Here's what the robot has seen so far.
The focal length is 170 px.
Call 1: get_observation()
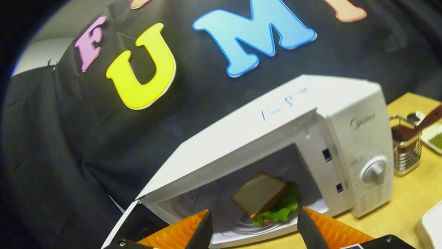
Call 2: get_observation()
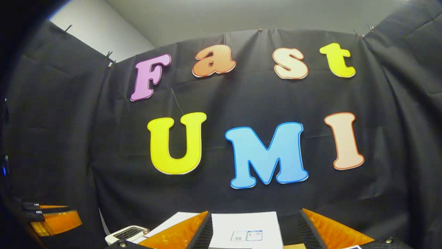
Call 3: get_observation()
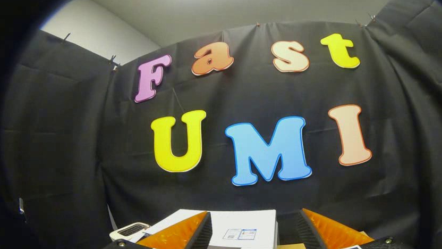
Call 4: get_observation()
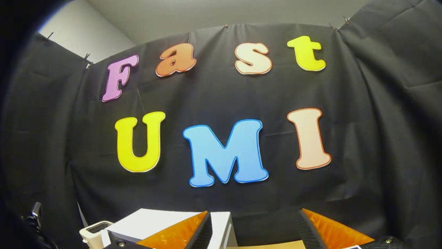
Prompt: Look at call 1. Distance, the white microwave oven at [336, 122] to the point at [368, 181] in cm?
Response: 11.2 centimeters.

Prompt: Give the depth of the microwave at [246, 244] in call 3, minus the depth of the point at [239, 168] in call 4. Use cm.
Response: -36.5 centimeters.

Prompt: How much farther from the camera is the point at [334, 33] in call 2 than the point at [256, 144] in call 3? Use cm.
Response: 12.5 centimeters.

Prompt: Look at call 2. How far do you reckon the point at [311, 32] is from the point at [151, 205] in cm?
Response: 148.4 centimeters.

